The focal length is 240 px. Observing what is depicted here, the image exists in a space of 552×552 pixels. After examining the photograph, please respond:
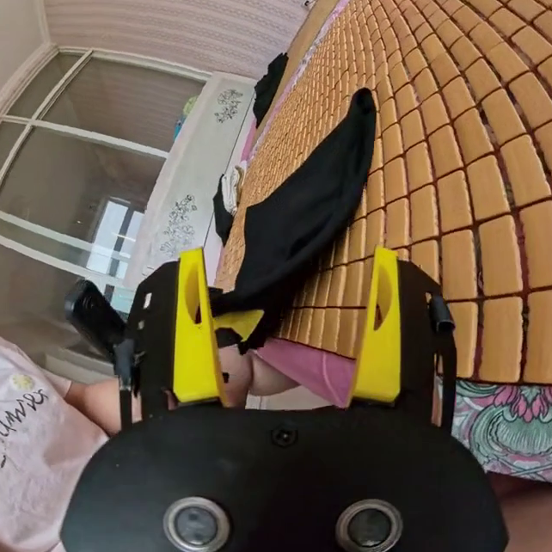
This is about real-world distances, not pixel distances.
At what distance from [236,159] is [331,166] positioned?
1.538 m

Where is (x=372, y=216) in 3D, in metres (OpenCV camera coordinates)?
(0.086, -0.052, 0.199)

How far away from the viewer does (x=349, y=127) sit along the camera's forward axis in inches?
9.75

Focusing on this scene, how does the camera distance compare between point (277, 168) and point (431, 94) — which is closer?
point (431, 94)

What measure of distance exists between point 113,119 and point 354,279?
95.32 inches

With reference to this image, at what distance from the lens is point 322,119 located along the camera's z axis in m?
0.393

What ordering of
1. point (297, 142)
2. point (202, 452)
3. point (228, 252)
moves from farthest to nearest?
point (228, 252) → point (297, 142) → point (202, 452)

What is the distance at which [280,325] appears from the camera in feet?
1.123

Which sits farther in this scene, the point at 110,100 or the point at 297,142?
the point at 110,100

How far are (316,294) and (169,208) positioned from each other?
4.879ft

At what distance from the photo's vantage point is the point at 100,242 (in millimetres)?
1499

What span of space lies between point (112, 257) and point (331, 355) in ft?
5.655

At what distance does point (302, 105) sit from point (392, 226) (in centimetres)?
57.0

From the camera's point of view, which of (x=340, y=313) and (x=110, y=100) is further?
(x=110, y=100)

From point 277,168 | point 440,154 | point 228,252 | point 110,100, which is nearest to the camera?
point 440,154

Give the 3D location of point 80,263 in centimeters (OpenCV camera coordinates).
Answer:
(-134.1, -4.5, 134.7)

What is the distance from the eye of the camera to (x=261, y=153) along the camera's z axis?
95.3 centimetres

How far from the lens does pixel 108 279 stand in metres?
1.382

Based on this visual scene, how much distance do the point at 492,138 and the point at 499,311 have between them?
10.3 centimetres

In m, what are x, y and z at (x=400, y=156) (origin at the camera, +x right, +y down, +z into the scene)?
(0.108, -0.102, 0.175)

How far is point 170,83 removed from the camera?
1.701 metres

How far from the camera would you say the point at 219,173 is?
1569 millimetres

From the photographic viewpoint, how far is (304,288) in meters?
0.298
